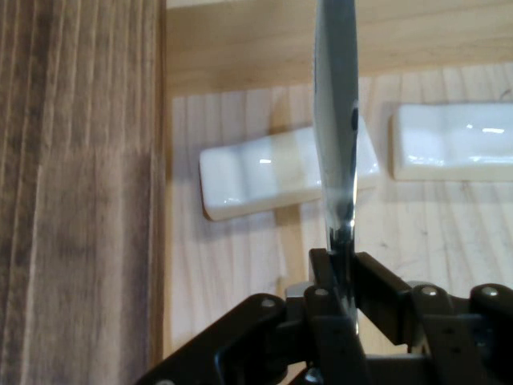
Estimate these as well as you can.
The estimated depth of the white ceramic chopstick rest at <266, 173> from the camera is 28.8 centimeters.
